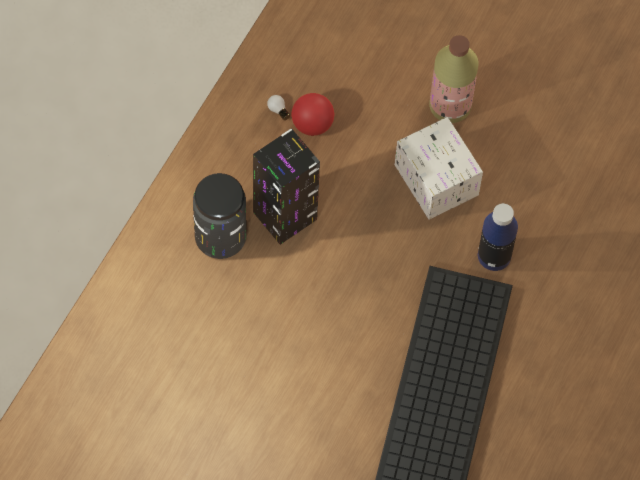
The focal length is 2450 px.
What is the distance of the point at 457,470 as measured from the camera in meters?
3.578

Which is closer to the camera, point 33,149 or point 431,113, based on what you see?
point 431,113

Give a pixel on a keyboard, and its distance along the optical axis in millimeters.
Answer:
(445,378), 3643 millimeters

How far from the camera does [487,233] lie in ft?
11.951

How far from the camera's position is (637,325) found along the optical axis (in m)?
3.702

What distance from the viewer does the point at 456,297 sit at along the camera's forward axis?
3.696 metres

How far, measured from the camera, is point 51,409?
3.622 metres

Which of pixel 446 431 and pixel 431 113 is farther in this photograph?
pixel 431 113

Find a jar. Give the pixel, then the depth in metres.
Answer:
(219,216), 3.602 metres

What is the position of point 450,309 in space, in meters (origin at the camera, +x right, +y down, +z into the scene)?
(0.197, 0.105, 3.691)

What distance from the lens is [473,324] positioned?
3678mm

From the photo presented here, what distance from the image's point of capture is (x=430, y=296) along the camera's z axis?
369.6 cm

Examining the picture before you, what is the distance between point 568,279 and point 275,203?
1.541 feet

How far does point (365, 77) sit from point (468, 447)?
0.644 metres

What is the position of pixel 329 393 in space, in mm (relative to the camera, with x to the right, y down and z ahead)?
(14, 229, 3643)

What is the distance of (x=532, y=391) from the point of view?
3.652 m

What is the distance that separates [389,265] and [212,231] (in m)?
0.287

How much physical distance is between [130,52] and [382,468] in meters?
1.295
